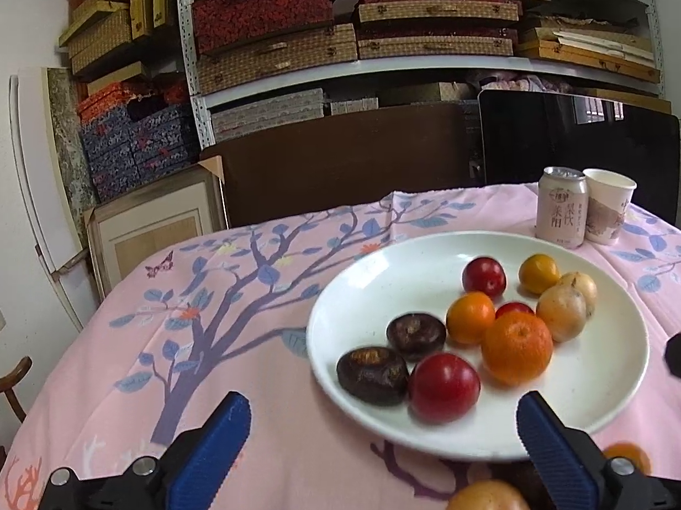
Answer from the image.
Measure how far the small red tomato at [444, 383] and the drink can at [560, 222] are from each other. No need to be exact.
286 mm.
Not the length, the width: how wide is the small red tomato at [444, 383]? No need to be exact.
41 mm.
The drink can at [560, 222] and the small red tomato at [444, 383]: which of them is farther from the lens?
The drink can.
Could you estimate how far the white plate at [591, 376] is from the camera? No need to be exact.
201 mm.
